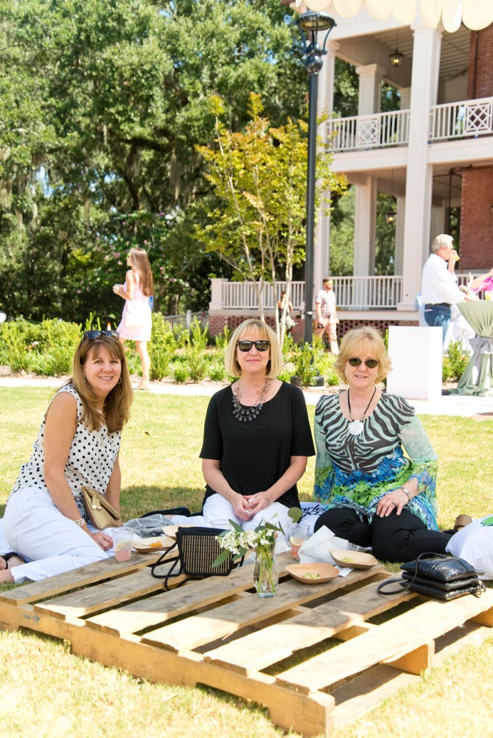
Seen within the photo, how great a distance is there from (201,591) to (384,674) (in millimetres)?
811

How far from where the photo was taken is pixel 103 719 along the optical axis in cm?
248

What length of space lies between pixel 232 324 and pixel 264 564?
63.8ft

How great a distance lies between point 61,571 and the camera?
3.65 m

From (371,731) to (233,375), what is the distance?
8.35 ft

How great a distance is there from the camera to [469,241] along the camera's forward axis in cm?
2000

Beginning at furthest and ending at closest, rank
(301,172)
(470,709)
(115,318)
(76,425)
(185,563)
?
(115,318) > (301,172) > (76,425) > (185,563) > (470,709)

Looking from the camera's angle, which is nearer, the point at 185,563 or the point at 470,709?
the point at 470,709

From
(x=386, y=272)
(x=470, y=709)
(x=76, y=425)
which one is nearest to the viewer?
(x=470, y=709)

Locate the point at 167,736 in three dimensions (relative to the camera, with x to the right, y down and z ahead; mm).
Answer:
(-240, 1115, 2367)

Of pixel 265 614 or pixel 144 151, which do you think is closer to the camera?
pixel 265 614

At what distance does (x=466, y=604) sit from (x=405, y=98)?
2253 centimetres

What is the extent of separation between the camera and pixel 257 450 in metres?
4.36

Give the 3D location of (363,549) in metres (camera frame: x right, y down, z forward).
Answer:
(0.63, 0.97, 4.18)

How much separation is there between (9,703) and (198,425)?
5.96 metres

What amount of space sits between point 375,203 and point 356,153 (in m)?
2.27

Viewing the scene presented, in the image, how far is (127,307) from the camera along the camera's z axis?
10875 millimetres

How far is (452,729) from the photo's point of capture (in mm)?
2422

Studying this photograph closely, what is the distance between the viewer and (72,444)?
13.6ft

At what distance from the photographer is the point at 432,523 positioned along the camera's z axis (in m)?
4.24

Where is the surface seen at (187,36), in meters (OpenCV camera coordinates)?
(-1.84, -10.40, 24.42)

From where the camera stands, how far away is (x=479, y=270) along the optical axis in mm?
19594

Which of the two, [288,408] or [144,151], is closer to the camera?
[288,408]
